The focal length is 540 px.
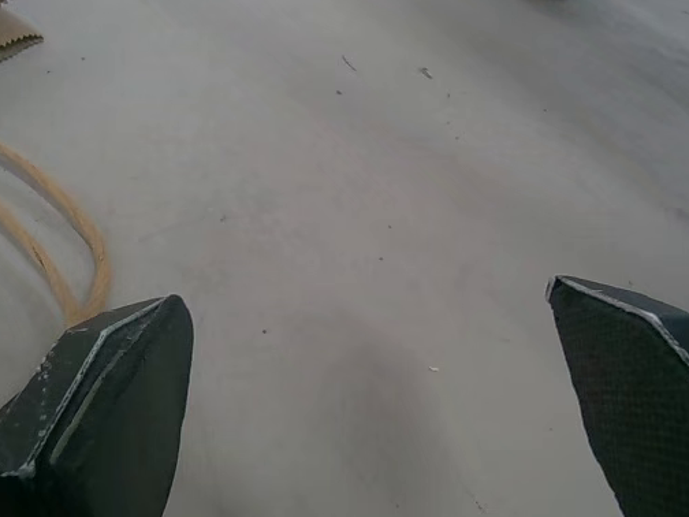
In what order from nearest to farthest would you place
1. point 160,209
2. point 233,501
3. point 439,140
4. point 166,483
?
point 166,483 < point 233,501 < point 160,209 < point 439,140

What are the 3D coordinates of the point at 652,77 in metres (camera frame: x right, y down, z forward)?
(0.172, -0.102, 0.313)

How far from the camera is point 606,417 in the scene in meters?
0.08

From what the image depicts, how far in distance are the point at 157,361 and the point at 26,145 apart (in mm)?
110

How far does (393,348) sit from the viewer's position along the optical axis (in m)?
0.15

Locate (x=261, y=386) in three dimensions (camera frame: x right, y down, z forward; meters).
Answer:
(-0.020, 0.031, 0.131)

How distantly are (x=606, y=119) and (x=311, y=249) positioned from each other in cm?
18.4

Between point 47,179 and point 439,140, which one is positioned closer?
point 47,179

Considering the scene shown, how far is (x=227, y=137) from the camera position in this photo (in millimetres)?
181

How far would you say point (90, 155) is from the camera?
15.8cm

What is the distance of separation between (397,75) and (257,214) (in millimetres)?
108

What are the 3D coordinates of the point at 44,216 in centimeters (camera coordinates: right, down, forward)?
(-8.0, -1.1, 13.9)

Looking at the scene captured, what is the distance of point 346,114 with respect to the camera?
20.8cm

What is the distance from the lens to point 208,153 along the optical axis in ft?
0.57

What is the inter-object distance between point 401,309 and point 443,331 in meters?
0.01

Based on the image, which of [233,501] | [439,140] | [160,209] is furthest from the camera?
[439,140]

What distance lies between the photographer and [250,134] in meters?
0.18

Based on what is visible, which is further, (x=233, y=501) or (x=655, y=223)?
(x=655, y=223)

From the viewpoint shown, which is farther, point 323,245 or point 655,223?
point 655,223

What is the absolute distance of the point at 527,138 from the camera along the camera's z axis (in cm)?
23.6

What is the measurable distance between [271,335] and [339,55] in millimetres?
142

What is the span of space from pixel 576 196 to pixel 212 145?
0.14 metres

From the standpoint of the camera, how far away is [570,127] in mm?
253
